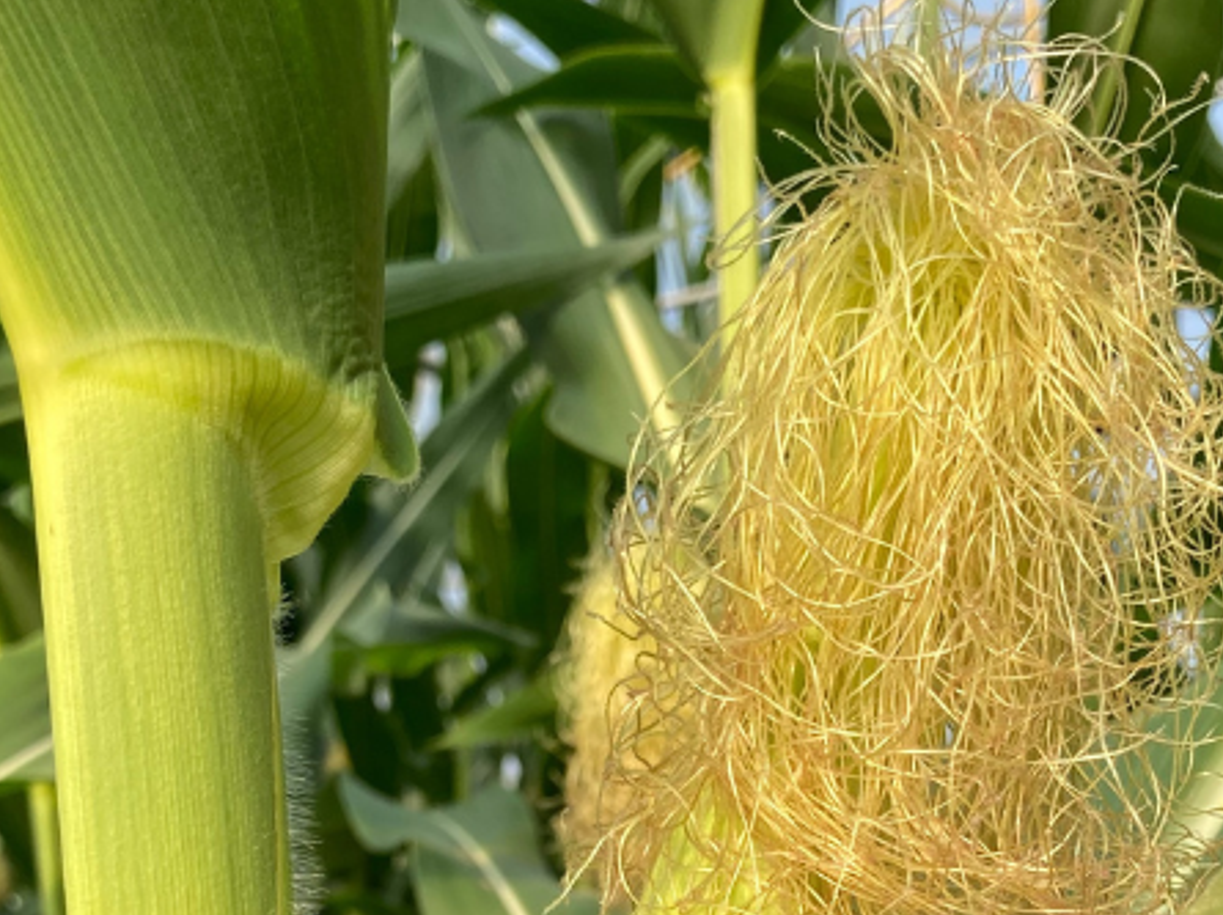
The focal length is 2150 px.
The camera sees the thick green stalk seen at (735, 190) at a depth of 33.7 in.
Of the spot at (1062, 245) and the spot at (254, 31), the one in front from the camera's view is the spot at (254, 31).
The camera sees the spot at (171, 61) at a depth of 18.8 in.
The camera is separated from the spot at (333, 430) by 20.3 in.
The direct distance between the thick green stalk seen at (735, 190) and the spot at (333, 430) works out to 15.2 in.
